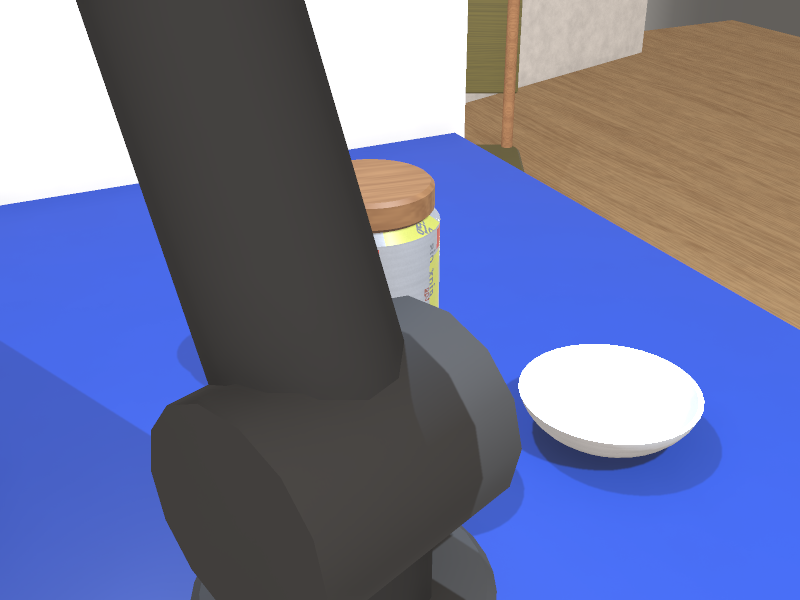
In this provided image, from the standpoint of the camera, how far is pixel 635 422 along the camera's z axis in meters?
0.531

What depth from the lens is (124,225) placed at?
2.601 ft

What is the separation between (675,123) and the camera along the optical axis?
4.011 m

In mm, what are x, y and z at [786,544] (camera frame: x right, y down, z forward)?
(185, 117, 449)

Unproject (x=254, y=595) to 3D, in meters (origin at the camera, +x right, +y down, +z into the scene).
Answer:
(-0.051, 0.103, 0.327)

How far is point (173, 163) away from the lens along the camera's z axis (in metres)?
0.297

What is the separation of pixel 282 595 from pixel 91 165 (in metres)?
0.633

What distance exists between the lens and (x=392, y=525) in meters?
0.310

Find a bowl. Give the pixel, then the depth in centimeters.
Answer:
(610, 399), 55.1 centimeters

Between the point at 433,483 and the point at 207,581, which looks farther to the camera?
the point at 207,581

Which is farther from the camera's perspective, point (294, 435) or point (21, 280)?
point (21, 280)

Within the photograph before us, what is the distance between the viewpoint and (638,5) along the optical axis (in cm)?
498.0

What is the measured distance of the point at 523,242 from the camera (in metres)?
0.758

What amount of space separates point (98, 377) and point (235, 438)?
12.47 inches

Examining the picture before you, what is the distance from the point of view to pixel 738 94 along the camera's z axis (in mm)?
4401

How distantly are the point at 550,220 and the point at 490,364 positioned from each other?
0.466 meters

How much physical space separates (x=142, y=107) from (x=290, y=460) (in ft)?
0.393

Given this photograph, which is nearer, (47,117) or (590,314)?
(590,314)
